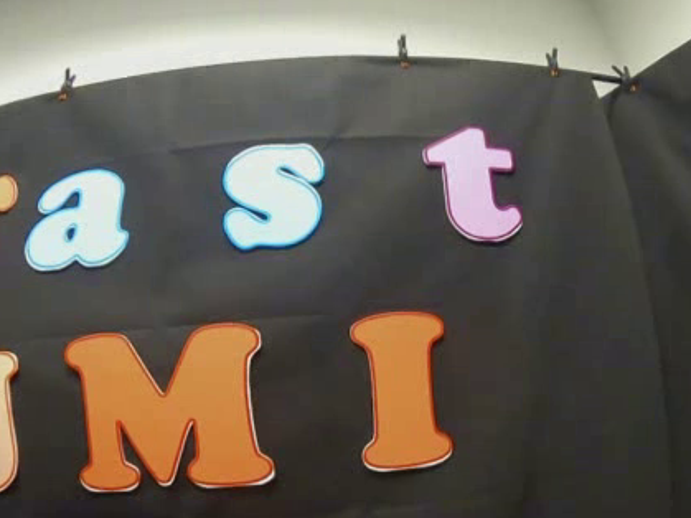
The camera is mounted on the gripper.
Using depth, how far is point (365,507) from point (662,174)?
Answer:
approx. 99.7 cm
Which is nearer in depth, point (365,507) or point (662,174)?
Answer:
point (365,507)
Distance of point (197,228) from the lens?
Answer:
approx. 106.4 cm
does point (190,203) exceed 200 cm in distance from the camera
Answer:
no
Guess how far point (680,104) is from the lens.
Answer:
approx. 100.3 cm
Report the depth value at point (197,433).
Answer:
approx. 89.4 cm
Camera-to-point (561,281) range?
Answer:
approx. 102.1 cm
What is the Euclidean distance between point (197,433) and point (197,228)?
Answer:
approx. 45.3 cm
